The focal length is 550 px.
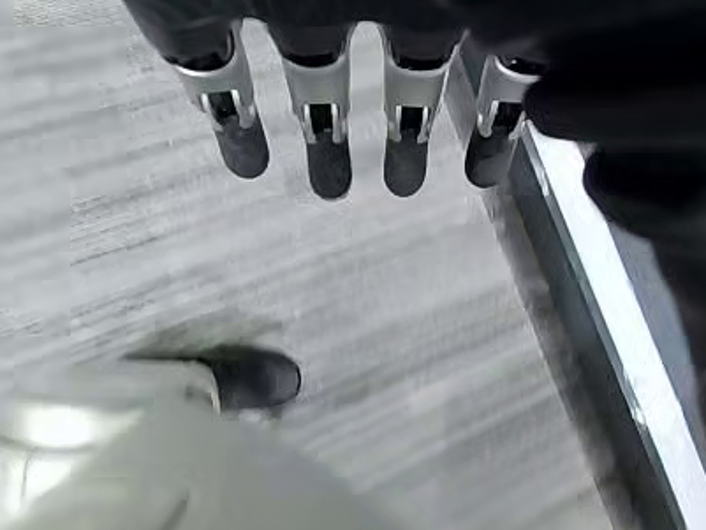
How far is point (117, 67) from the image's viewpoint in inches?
21.59

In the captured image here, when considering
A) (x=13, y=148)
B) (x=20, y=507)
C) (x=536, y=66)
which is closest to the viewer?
(x=536, y=66)

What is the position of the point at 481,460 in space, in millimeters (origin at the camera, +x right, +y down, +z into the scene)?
(132, 201, 569)

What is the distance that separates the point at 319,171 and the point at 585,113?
12.4cm

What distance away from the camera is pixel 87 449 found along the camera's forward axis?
21.7 cm

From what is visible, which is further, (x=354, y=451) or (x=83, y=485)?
(x=354, y=451)

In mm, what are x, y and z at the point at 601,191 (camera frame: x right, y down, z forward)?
(32, -10, 70)

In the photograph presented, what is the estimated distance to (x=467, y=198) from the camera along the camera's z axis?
598 millimetres

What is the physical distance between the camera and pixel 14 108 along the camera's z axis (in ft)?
1.745

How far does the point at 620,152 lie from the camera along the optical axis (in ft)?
0.220

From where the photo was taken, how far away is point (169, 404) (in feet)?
0.861

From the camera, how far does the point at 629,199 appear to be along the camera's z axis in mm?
65

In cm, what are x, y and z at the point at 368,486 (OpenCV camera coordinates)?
(1.6, 21.9, 54.7)

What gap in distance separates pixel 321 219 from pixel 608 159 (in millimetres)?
504

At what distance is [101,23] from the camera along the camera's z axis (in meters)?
0.550

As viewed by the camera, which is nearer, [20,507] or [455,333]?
[20,507]

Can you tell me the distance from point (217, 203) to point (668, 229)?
1.711ft

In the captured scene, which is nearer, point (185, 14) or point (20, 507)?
point (185, 14)

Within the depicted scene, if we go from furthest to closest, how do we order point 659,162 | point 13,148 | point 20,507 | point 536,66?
point 13,148, point 20,507, point 536,66, point 659,162

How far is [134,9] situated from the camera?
87 mm

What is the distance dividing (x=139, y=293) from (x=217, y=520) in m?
0.421

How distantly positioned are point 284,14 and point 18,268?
20.84 inches

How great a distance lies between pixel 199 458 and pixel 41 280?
421 millimetres
